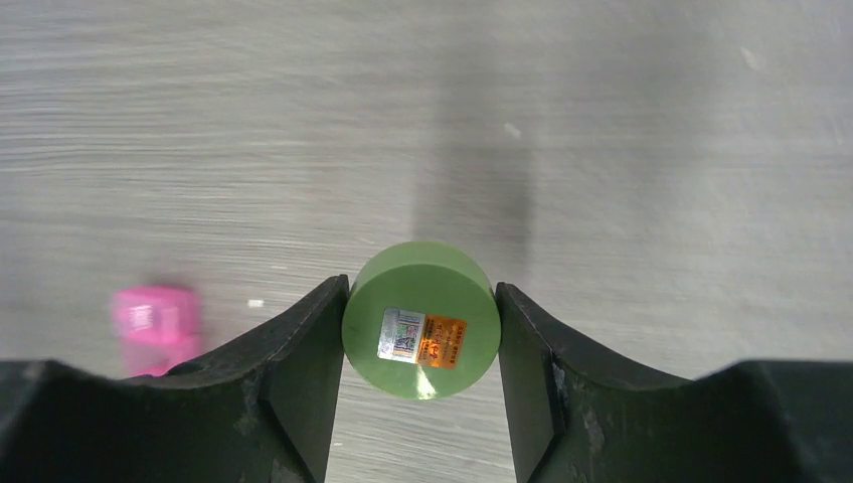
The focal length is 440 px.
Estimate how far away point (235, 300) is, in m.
0.255
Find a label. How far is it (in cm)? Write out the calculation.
Location: (421, 337)
Edge pixels: (380, 332), (461, 345)
Size in pixels = √((461 − 380)² + (345 − 332)²) = 82 px
True size ≈ 2.4 cm
Distance from the camera = focal length × true size ÷ size in pixels = 440 × 2.4 ÷ 82 = 12.9 cm
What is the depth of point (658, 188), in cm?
18.6
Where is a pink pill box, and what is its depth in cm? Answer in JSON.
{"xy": [155, 311], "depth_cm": 24.6}
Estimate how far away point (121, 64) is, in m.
0.243
